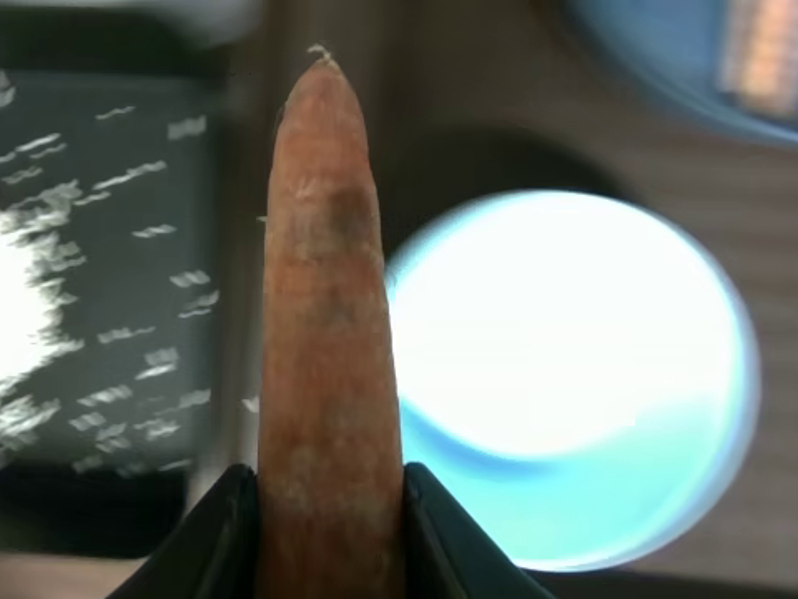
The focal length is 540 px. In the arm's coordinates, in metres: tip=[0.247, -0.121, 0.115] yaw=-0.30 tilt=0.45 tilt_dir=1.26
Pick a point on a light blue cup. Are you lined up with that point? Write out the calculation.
Light blue cup: at (576, 355)
Going straight down, the gripper lands at: (314, 491)
Gap right in the picture ≈ 0.103 m
Gap up in the picture ≈ 0.013 m
Picture right, in the arm's axes = (cos(yaw), sin(yaw)) = (cos(-0.30), sin(-0.30)) = (0.955, -0.296)
Picture up, in the arm's axes = (-sin(yaw), cos(yaw)) = (0.296, 0.955)
Move = gap right × picture right + gap up × picture up = 0.103 × (0.955, -0.296) + 0.013 × (0.296, 0.955) = (0.102, -0.018) m
Target = tip + move = (0.247, -0.121) + (0.102, -0.018) = (0.349, -0.139) m
Length of the move = √(0.102² + (-0.018)²) = 0.104 m
Lined up (within 0.02 m)? 0.104 ≥ 0.02, so no
